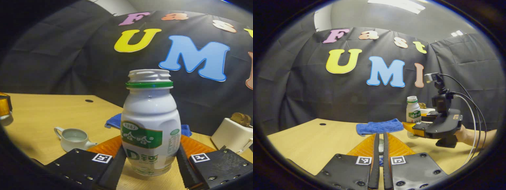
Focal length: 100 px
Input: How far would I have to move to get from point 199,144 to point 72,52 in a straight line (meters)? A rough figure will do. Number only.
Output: 0.93
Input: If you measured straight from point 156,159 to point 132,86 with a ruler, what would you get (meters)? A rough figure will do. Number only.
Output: 0.09
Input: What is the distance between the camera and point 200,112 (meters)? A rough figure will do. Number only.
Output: 0.38
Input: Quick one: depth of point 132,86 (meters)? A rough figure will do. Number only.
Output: 0.08
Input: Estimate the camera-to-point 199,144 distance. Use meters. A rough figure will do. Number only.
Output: 0.08
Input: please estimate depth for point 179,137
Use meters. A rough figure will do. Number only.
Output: 0.08
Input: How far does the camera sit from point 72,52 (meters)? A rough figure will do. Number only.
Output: 0.64
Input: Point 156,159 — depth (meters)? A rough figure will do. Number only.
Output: 0.08
